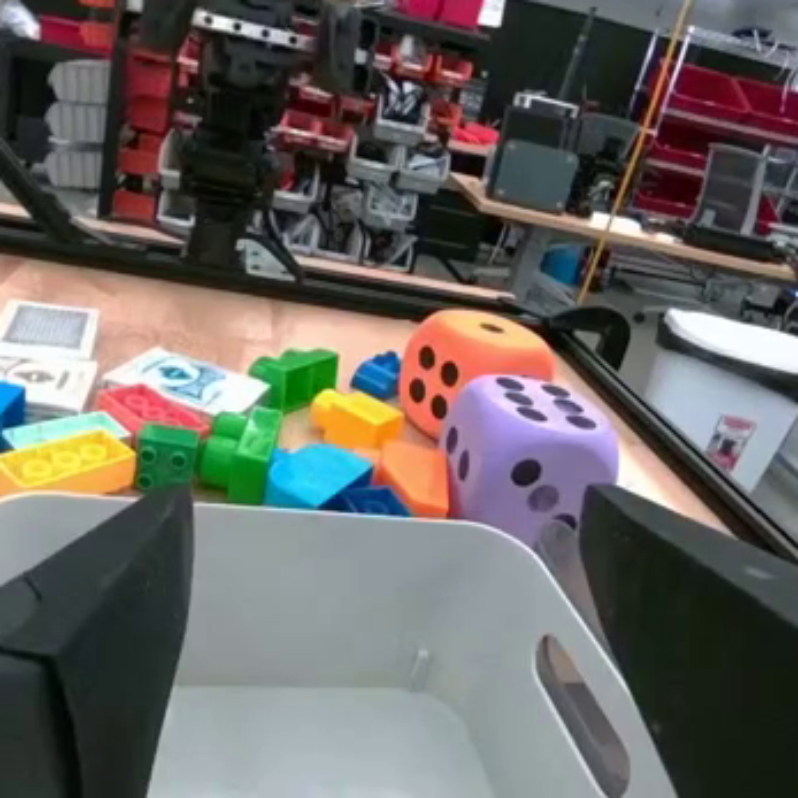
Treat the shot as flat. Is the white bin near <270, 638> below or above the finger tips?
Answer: In the shot, the white bin near <270, 638> is below the finger tips.
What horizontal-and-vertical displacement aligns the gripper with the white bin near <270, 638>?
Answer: Shift 3.0 cm left and 13.1 cm down.
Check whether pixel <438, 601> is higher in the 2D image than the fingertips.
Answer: No.
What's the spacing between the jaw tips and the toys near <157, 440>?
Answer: It's 28.7 cm.
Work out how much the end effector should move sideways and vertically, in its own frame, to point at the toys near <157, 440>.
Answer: Go 9.5 cm left and 10.3 cm down.
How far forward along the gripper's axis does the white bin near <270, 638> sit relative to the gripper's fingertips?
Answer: About 13.4 cm, forward only.
